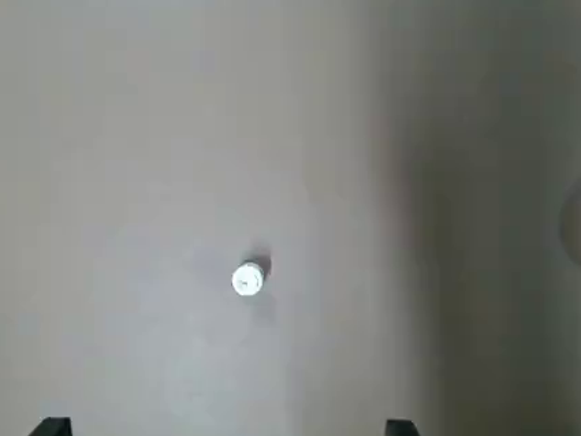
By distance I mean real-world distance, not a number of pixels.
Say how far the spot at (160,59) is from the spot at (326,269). 314mm
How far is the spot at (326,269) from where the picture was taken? 629mm
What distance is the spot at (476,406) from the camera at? 631mm
